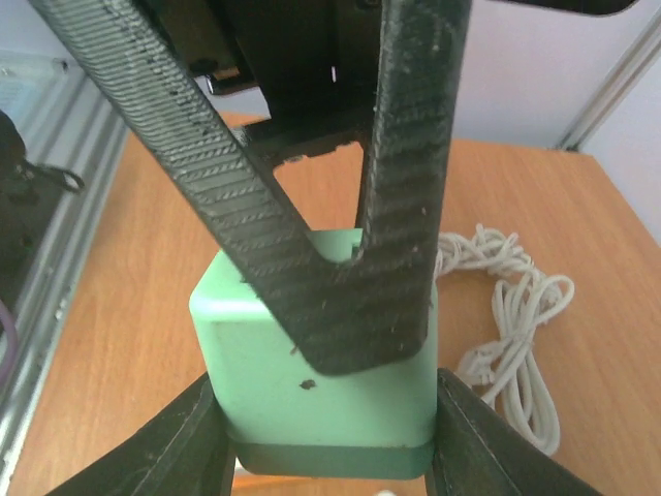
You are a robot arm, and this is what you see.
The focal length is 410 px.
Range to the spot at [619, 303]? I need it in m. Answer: 0.468 meters
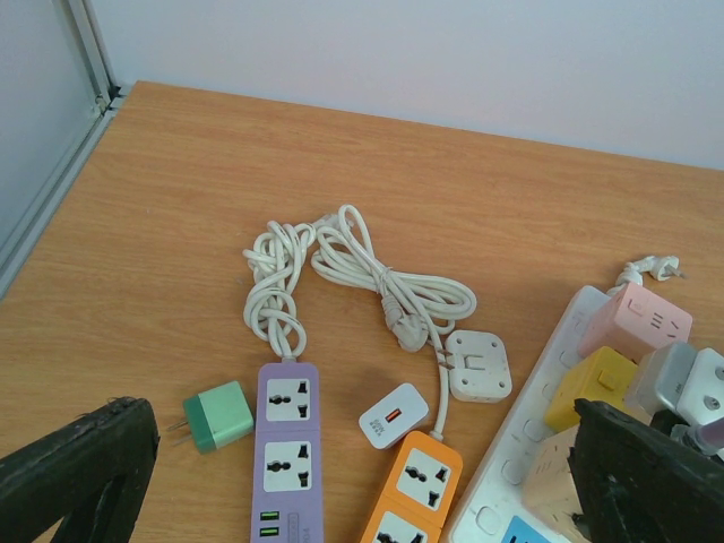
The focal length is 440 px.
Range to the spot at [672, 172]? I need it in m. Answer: 0.662 meters
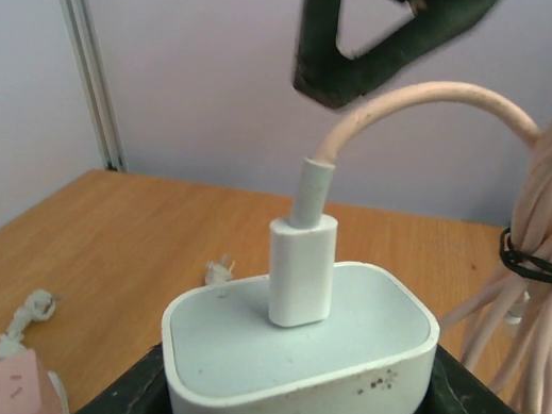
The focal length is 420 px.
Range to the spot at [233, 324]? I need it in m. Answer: 0.071 meters
